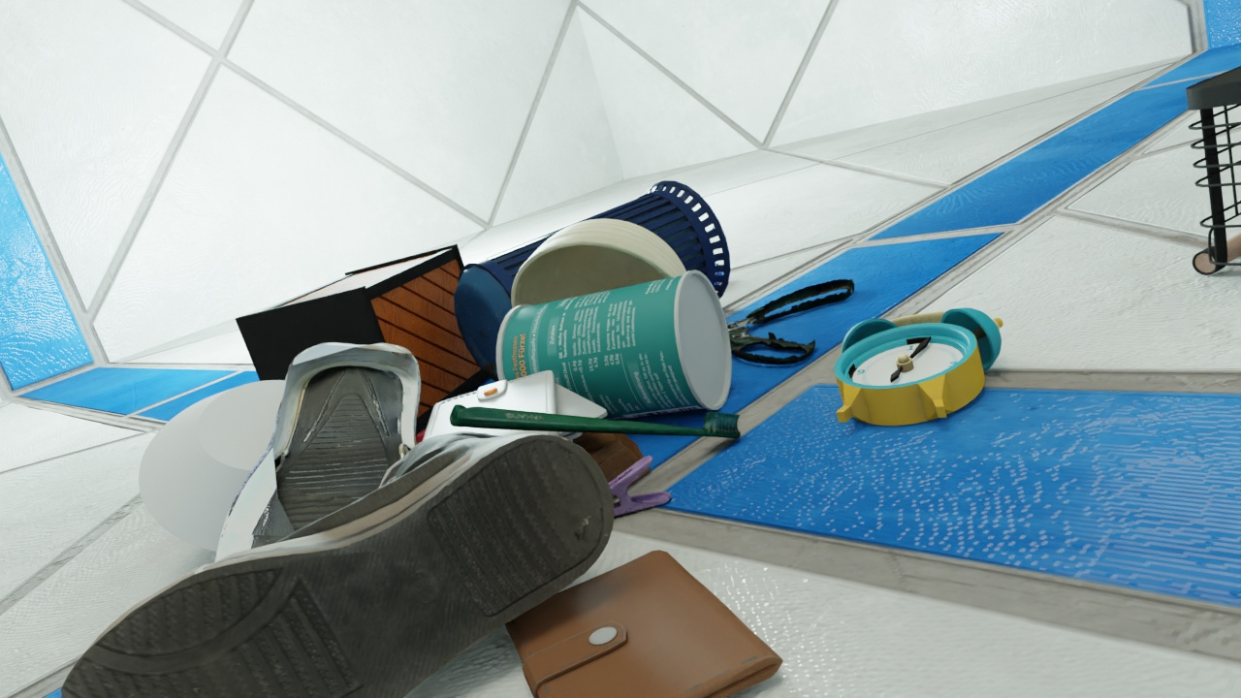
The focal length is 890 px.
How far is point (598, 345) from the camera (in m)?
0.61
